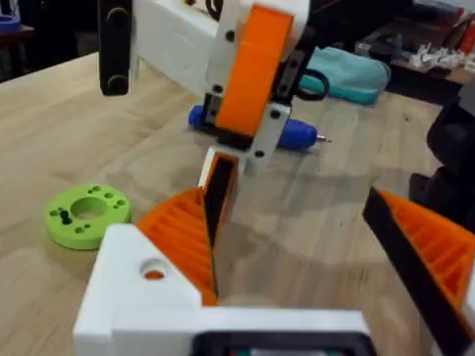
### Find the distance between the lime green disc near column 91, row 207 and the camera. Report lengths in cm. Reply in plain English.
From the viewpoint of this photo, the lime green disc near column 91, row 207 is 38 centimetres away.

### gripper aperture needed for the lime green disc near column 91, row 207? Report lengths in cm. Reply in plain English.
The lime green disc near column 91, row 207 is roughly 8 centimetres across.

